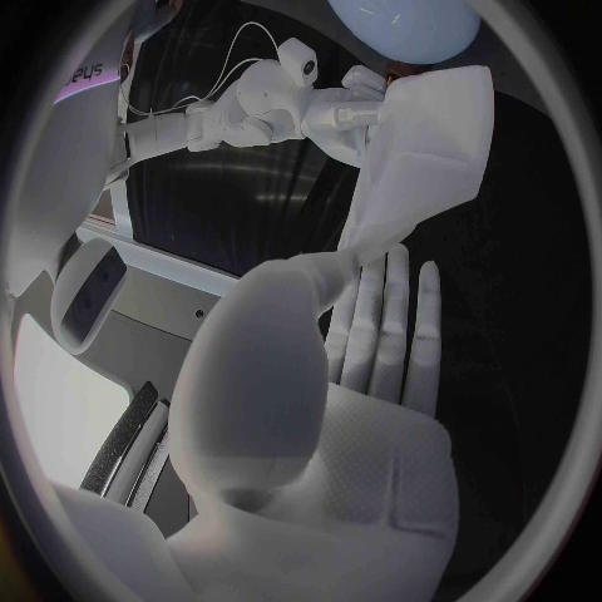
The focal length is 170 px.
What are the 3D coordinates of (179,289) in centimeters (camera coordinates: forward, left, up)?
(126.4, 107.3, 8.6)

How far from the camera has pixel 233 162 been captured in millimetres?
1014

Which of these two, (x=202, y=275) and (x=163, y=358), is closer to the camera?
(x=163, y=358)

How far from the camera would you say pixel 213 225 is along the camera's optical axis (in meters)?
1.283

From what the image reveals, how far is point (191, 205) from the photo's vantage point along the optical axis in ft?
3.768

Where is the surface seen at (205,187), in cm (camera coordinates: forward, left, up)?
(108.6, 75.9, 70.5)

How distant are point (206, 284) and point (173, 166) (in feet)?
2.834

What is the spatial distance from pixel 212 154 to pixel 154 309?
104.0 cm

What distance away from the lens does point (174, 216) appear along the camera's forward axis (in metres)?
1.179

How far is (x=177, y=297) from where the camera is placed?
3.974 feet

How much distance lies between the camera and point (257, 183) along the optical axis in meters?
1.125

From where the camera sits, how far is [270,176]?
110.2 cm

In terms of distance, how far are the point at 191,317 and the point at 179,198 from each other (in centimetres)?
79.6

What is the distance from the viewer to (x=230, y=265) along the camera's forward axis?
5.063 ft

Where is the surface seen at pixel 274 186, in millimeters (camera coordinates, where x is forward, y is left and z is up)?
(1147, 216, 681)

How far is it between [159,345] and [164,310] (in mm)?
255

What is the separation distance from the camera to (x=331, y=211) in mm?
1180

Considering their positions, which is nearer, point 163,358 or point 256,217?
point 163,358

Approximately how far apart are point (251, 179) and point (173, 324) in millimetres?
1050

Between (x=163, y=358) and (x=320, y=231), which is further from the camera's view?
(x=320, y=231)

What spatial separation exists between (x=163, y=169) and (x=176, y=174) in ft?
0.397
